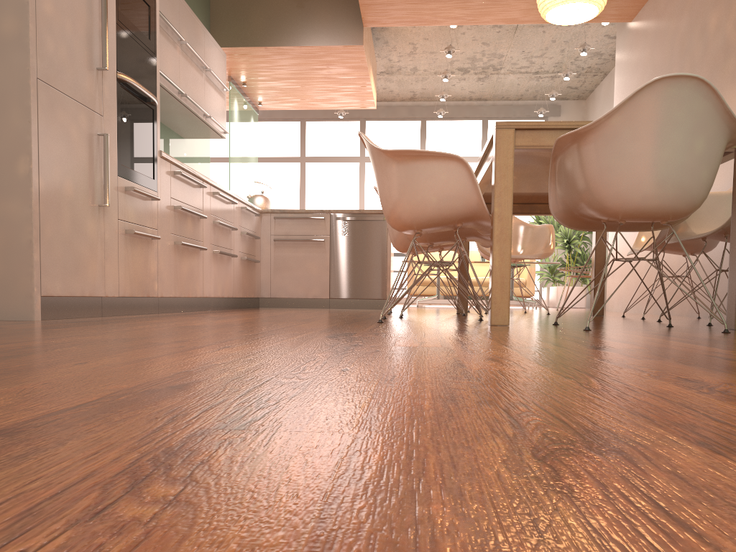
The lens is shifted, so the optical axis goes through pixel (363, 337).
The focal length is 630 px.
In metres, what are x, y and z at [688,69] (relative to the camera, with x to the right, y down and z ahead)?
(2.46, -2.02, 4.79)

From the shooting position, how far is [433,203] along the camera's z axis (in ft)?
8.81

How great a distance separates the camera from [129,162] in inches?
123

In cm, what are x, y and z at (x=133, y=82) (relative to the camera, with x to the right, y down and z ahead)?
(-111, -124, 307)

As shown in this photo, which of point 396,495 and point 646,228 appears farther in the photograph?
point 646,228

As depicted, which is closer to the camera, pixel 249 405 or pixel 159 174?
pixel 249 405

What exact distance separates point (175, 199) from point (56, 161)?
1.26m

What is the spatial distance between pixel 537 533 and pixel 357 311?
14.9ft

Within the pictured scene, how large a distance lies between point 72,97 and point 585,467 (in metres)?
2.78

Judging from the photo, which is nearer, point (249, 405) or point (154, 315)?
point (249, 405)

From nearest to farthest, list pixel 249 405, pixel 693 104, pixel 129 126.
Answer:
pixel 249 405 → pixel 693 104 → pixel 129 126

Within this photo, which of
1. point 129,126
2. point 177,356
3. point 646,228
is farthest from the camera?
point 129,126

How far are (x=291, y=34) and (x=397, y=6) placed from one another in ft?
3.83

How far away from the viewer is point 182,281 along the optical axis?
12.7ft

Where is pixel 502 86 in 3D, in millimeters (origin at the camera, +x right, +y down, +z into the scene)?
(2148, -3884, 9816)

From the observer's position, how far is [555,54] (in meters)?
8.52

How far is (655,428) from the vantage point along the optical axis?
531mm

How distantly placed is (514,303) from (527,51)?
13.0 feet

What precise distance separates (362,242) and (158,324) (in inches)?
144

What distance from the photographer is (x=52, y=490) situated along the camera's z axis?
0.34m

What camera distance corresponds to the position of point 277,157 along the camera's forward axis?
1086 cm

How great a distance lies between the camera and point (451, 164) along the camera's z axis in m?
2.62

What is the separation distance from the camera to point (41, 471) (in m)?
0.37
